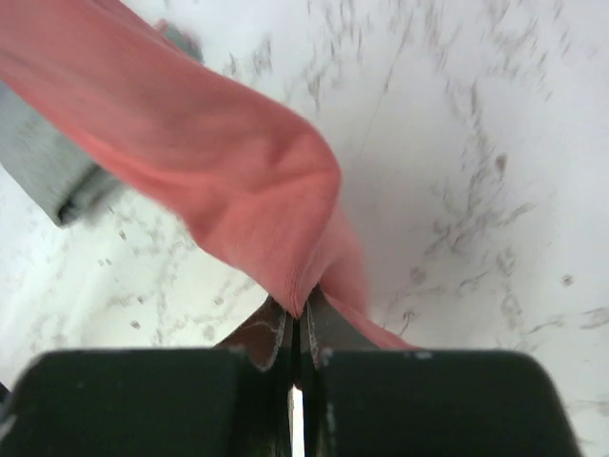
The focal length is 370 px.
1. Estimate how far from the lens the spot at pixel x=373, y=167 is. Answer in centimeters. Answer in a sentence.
The estimated depth of the spot at pixel x=373, y=167 from the camera is 32.2 centimeters.
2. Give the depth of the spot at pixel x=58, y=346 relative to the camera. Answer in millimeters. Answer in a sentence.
Along the camera's viewing axis, the spot at pixel x=58, y=346 is 416 millimeters out.
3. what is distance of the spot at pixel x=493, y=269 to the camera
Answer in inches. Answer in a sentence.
The depth of the spot at pixel x=493, y=269 is 10.5 inches.
